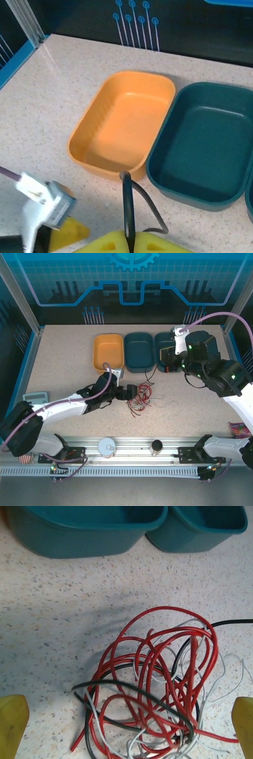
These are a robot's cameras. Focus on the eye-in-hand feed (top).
Measured from the camera, the farther of pixel column 64, row 167 and pixel column 228, row 225 is pixel column 64, row 167.
Pixel column 250, row 195 sits forty-three centimetres from the camera.
The range from the camera to pixel column 110, row 218 is fifty-one centimetres.
Pixel column 154, row 138 is at a depth of fifty-eight centimetres.
The depth of pixel column 172, row 51 is seventy-four centimetres.
